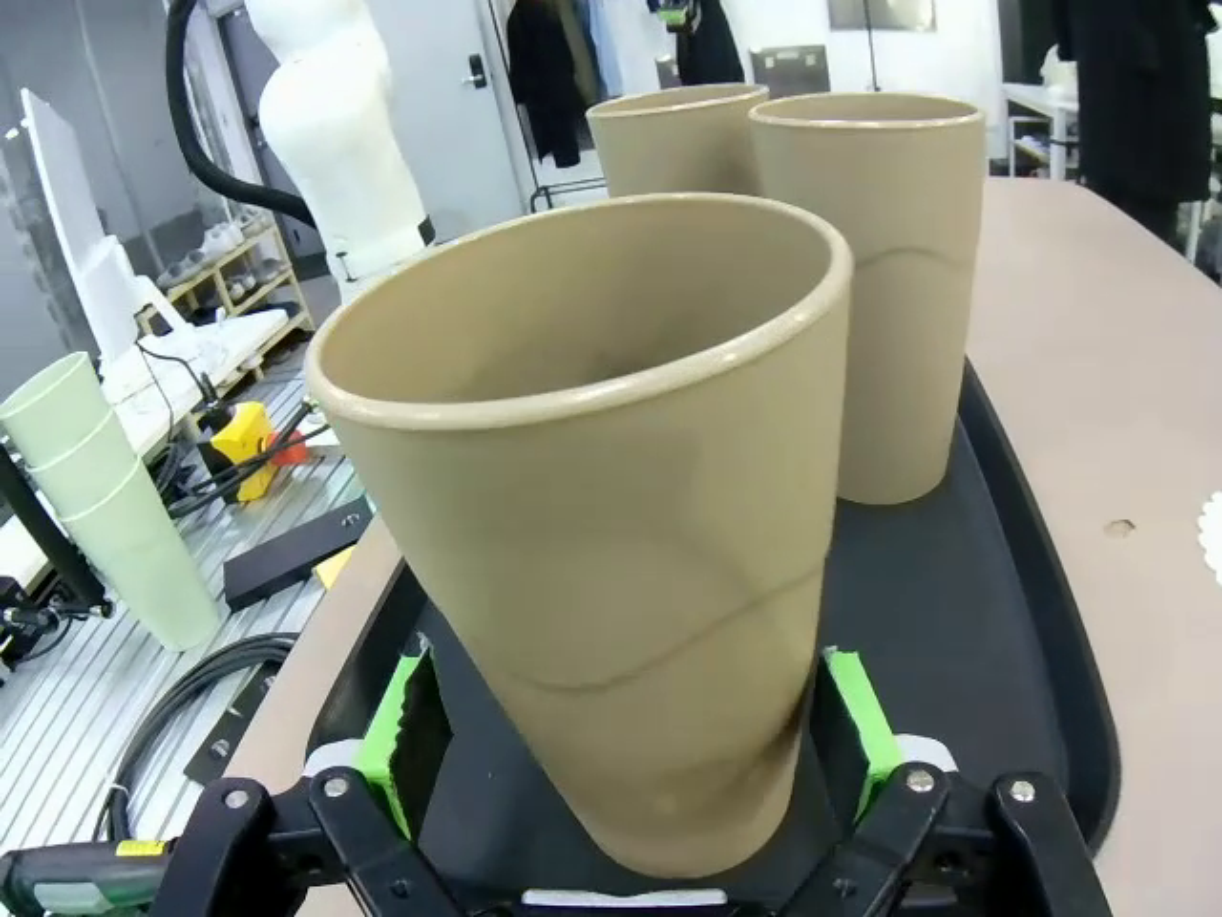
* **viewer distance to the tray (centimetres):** 21.5
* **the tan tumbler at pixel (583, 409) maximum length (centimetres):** 11.4
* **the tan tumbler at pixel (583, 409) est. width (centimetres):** 6.9
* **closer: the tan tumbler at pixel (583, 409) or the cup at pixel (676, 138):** tan tumbler
